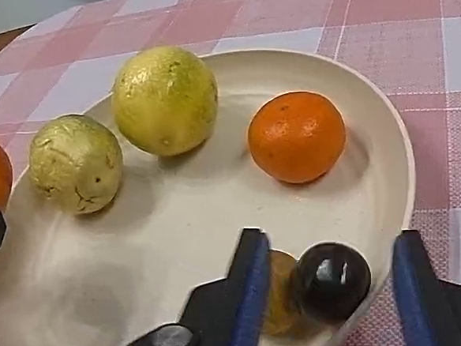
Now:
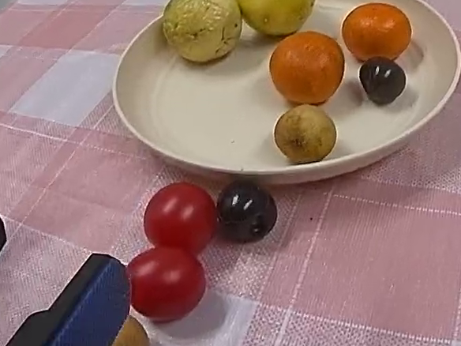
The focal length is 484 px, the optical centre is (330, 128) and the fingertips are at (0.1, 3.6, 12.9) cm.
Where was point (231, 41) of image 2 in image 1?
[103, 189]
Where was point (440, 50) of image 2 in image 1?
[386, 145]
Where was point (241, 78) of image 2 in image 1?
[134, 232]
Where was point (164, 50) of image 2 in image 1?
[44, 205]
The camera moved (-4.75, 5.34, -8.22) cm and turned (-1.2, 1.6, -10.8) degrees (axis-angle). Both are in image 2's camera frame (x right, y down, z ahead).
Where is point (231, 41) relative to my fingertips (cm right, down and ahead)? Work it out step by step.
Same point in image 1: (103, 189)
Lens distortion: large, but it mostly cancels out here
Without the rotation = (103, 189) rotated by (1.2, -1.6, 10.8) degrees = (80, 134)
Disparity in x = 80 - 231 = -151 px
Pixels from centre = 80 - 330 = -250 px
Depth = (focal length * move right - pixels from centre * move ahead) / disparity = (484 * (-4.75) - (-250) * (-8.22)) / (-151) = (-2299 - 2055) / (-151) = -4354 / (-151) = 28.8 cm
Right of the camera = (x - centre x) * depth / focal length = (231 - 330) * 28.8 / 484 = -5.9 cm
Down from the camera = (y - centre y) * depth / focal length = (41 - 128) * 28.8 / 484 = -5.2 cm
From the fingertips = (right, down, depth) - fingertips = (-5.9, -5.2, 28.8) - (0.1, 3.6, 12.9) = (-6.0, -8.8, 15.9) cm
Between the fingers? no
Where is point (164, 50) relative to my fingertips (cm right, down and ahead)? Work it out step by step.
Same point in image 1: (44, 205)
Lens distortion: too large to triangulate
Depth by eye: about 30.0 cm
Right of the camera: about -10.8 cm
Down from the camera: about -5.1 cm
From the fingertips = (right, down, depth) - fingertips = (-10.8, -5.1, 30.0) - (0.1, 3.6, 12.9) = (-10.9, -8.7, 17.1) cm
Between the fingers? no
